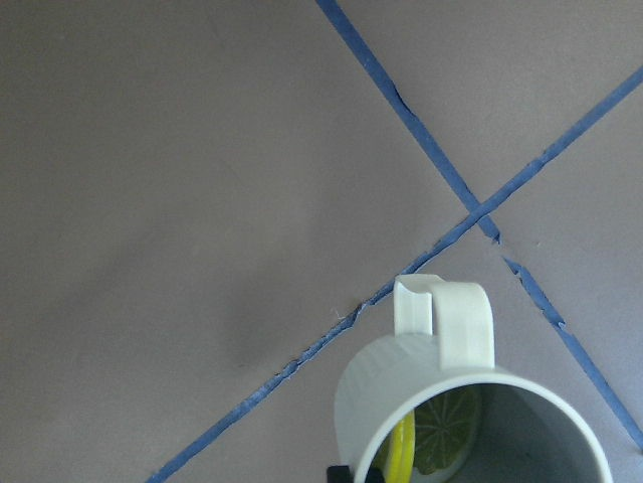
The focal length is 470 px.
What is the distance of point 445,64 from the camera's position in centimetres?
31.1

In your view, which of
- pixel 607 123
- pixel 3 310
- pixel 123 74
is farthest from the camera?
pixel 607 123

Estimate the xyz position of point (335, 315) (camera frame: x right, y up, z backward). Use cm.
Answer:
(1.0, -5.2, -34.3)

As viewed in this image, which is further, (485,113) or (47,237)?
(485,113)

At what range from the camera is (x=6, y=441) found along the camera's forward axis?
328 mm

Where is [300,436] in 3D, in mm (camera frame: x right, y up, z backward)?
(-16, -149, -364)

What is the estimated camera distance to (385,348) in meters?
0.199

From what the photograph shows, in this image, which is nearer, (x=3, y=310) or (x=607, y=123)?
(x=3, y=310)

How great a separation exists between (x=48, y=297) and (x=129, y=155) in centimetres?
10.9

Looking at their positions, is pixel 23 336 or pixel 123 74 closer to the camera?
pixel 123 74

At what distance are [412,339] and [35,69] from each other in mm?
265

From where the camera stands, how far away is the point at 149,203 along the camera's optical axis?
304 mm

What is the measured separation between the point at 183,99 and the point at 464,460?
0.253 metres

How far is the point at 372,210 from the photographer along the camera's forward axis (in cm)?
32.8

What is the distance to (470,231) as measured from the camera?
344 mm

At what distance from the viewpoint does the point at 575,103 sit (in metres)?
0.332

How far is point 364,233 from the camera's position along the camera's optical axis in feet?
1.088

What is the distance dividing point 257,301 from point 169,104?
143 millimetres

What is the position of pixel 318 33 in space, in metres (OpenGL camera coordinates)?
(-0.002, 0.132, -0.294)

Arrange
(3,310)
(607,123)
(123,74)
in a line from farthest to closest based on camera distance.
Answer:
1. (607,123)
2. (3,310)
3. (123,74)

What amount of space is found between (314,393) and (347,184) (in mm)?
161

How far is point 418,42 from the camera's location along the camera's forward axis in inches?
12.00

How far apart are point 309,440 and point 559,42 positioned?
0.341 metres
